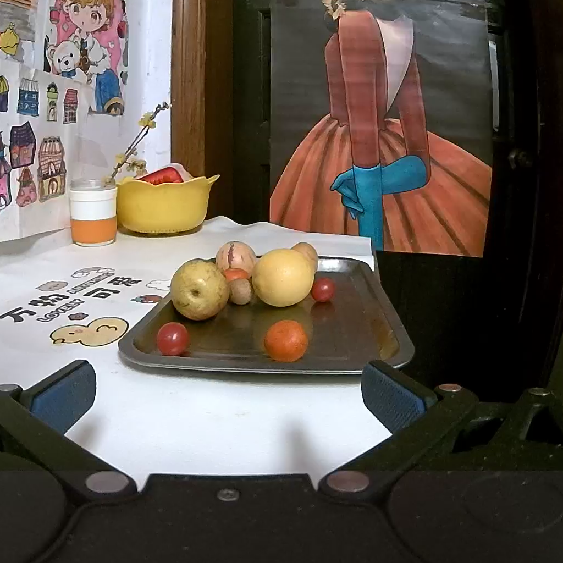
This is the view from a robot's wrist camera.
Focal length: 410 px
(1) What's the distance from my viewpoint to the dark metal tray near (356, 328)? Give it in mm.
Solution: Approximately 333 millimeters.
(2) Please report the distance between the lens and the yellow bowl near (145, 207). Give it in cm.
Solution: Approximately 69.8 centimeters.
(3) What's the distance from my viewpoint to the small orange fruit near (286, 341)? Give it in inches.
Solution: Approximately 10.6 inches.
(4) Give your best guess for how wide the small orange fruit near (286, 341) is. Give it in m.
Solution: Approximately 0.029 meters.
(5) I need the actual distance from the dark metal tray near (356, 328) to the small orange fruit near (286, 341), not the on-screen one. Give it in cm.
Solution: Approximately 9.5 centimeters.
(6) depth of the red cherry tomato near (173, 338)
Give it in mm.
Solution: Approximately 288 millimeters.
